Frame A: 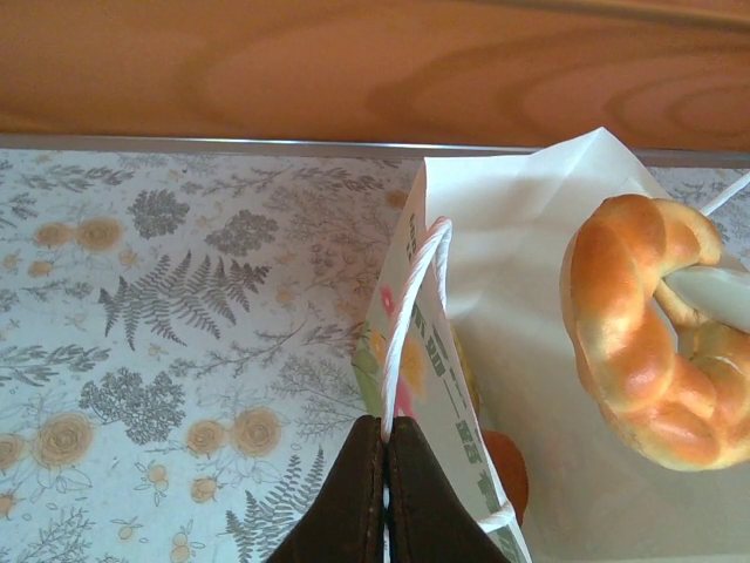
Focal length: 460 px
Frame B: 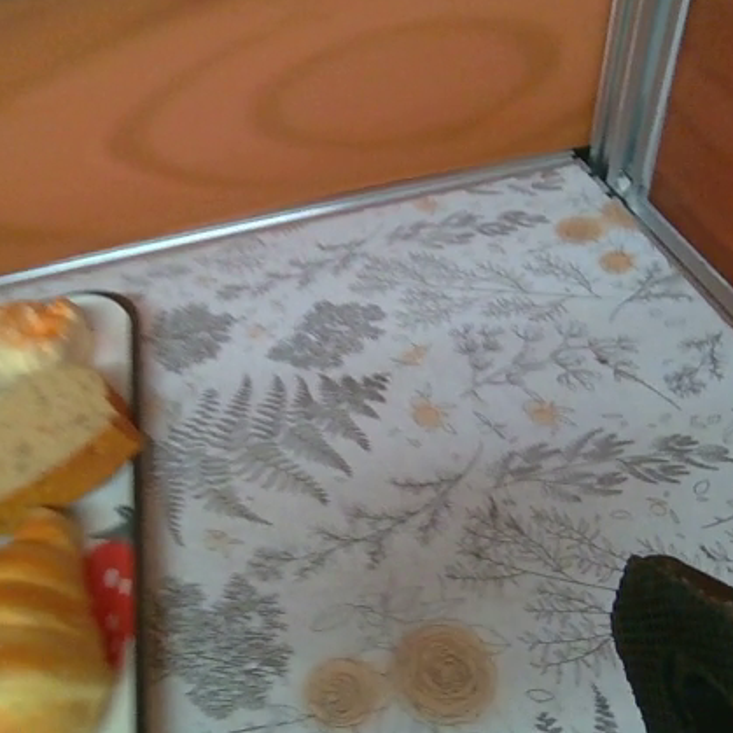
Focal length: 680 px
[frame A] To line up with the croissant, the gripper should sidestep right.
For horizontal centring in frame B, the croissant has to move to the right.
